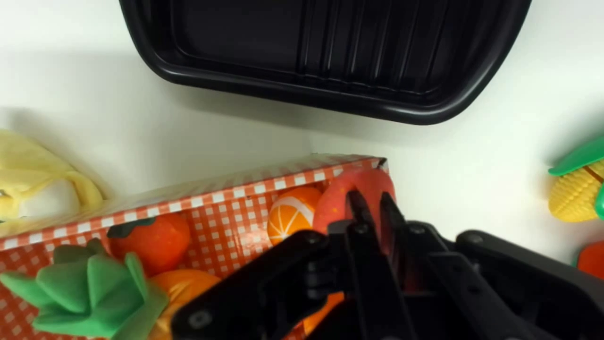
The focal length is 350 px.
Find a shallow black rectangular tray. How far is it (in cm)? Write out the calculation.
Position in the image: (395, 60)
Endpoints: (146, 62), (502, 62)
Apparent size = 502 - 146 = 356 px
Actual size ≈ 23.2 cm
Distance from the camera = focal length × actual size / apparent size = 350 × 23.2 / 356 = 22.8 cm
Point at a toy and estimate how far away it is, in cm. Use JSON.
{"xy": [156, 236], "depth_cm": 24.6}
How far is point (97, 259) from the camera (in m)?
0.210
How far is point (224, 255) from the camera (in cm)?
31.8
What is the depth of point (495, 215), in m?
0.265
